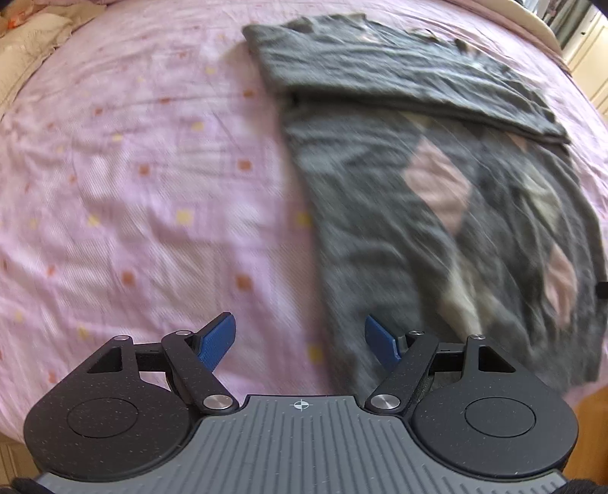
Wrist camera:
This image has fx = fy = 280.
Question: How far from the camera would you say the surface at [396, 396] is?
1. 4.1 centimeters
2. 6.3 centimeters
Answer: 2

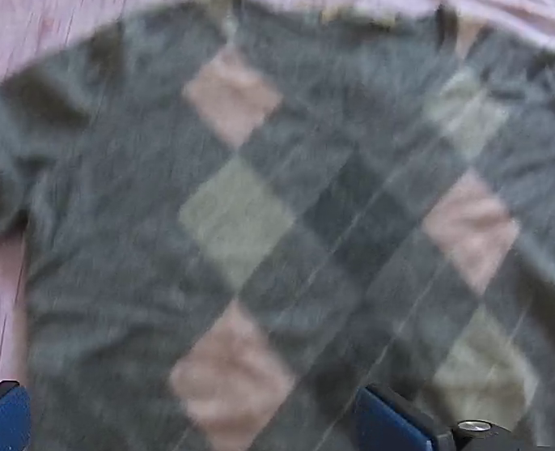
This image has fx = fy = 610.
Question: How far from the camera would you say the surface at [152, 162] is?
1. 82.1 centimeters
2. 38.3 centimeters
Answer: 2

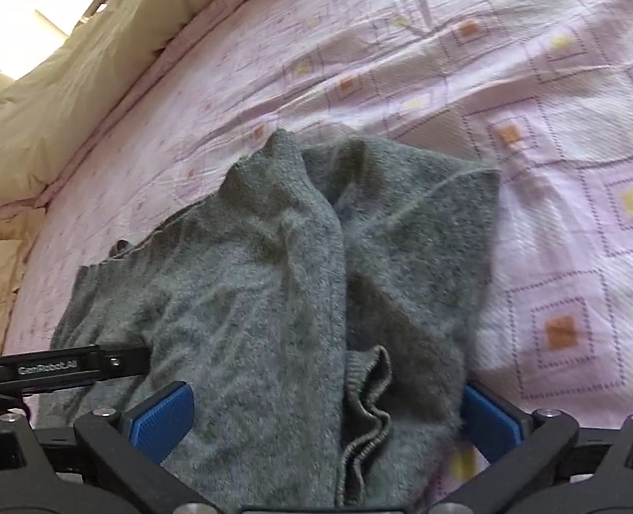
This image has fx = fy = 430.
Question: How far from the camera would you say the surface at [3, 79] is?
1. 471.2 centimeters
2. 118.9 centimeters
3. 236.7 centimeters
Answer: 2

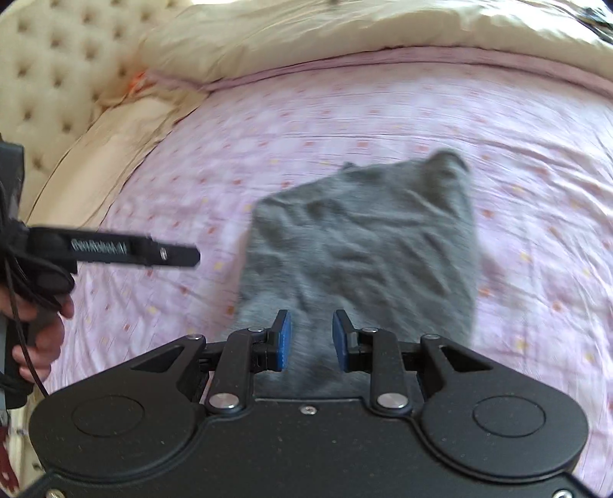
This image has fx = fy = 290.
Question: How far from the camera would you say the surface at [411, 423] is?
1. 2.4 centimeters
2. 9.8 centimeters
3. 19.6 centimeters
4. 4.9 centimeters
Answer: 4

